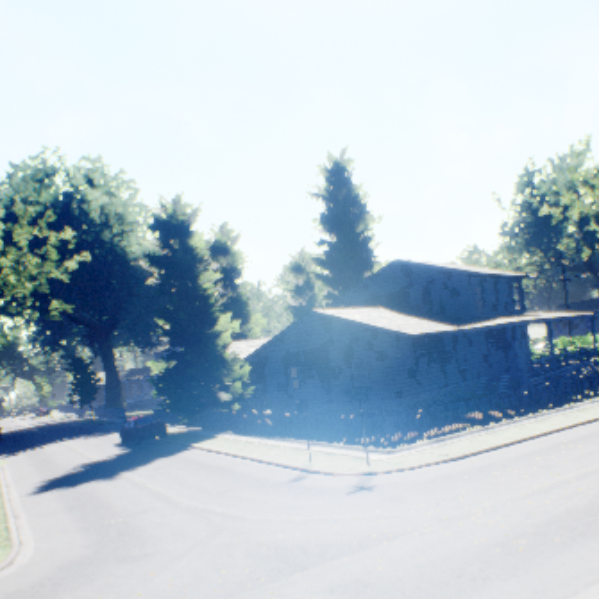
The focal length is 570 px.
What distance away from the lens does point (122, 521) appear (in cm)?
1572

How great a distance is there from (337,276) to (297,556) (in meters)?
53.6

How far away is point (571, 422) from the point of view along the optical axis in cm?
2077

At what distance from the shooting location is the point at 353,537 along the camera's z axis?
11.3m

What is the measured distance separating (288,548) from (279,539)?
72 centimetres

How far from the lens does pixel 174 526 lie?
1423 cm

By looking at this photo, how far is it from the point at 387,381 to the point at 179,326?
14.7 m

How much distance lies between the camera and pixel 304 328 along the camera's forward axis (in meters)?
35.0

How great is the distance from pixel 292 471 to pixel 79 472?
12.3m

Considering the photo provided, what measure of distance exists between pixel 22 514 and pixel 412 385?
20.0 metres

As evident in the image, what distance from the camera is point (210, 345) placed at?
37.4 meters

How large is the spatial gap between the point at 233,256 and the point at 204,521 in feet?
184

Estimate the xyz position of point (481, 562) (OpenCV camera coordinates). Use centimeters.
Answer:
(310, 448, 902)

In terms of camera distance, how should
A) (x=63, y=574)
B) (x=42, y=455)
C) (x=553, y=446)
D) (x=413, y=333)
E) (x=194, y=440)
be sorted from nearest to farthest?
1. (x=63, y=574)
2. (x=553, y=446)
3. (x=413, y=333)
4. (x=194, y=440)
5. (x=42, y=455)

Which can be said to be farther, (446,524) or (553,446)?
(553,446)

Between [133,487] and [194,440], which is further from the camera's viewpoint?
[194,440]

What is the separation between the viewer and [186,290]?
38.9 meters

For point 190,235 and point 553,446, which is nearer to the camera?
point 553,446

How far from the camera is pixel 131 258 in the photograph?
68472 millimetres

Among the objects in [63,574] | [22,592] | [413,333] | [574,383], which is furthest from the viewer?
[413,333]

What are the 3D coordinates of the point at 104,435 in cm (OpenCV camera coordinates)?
(-1568, 1121, 4599)

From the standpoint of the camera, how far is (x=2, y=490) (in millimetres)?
23714

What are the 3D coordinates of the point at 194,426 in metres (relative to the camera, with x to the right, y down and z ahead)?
(-7.64, 9.44, 41.21)
